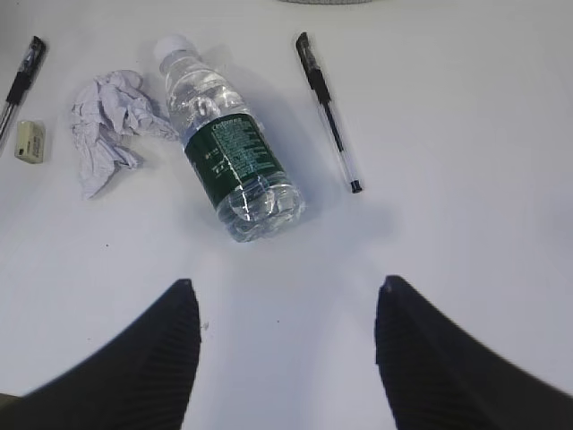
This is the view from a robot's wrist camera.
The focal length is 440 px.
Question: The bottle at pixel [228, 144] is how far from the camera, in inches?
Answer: 12.4 inches or so.

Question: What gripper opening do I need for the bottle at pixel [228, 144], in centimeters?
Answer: Close to 5.9 centimeters.

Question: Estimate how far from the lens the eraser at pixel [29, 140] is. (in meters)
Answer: Roughly 0.375 meters.

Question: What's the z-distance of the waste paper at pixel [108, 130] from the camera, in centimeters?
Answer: It's about 36.7 centimeters away.

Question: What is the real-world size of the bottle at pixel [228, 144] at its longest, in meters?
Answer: About 0.181 meters.

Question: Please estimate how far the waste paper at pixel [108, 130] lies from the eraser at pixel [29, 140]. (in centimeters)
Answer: They're about 7.1 centimeters apart.

